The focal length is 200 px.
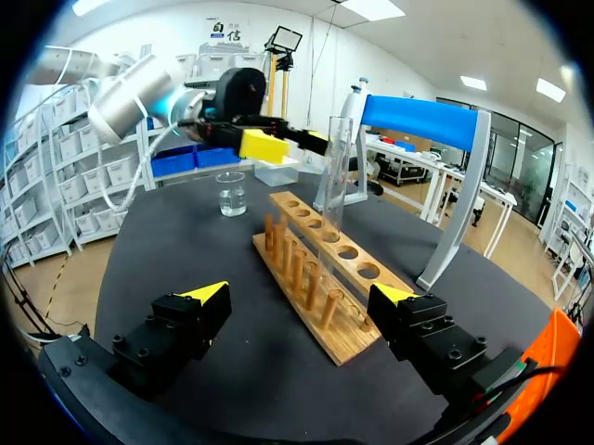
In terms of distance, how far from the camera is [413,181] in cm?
337.9

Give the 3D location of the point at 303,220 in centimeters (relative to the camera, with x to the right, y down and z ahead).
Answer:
(0.4, 0.5, 24.1)

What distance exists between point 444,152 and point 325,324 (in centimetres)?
611.3

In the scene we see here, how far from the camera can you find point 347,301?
0.706ft

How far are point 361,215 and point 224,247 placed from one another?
0.989 ft

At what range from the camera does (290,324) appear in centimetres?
19.9

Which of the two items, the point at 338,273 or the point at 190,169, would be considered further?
the point at 190,169

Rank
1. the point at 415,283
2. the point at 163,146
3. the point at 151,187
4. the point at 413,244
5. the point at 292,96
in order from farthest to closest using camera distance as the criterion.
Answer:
1. the point at 292,96
2. the point at 163,146
3. the point at 151,187
4. the point at 413,244
5. the point at 415,283

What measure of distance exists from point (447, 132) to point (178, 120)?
409 millimetres

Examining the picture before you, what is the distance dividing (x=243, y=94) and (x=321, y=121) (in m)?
2.70

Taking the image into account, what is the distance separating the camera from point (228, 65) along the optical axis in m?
1.30

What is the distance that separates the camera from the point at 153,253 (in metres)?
0.28

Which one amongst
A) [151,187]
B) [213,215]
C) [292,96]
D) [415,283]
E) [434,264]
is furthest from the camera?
[292,96]

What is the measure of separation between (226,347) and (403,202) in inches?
110.44

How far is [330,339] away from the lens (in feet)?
0.56

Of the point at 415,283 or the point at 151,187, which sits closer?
the point at 415,283

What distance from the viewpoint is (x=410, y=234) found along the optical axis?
0.37 metres

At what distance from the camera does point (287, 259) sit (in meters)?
0.24

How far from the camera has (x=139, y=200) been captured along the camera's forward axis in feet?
1.51

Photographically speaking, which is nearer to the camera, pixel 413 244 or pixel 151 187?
pixel 413 244

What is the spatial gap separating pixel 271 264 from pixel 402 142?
2116 millimetres

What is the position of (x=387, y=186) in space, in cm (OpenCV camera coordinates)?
(141.9, -48.4, 297.7)

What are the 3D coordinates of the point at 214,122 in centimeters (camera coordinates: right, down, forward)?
(-9.6, -10.4, 18.5)
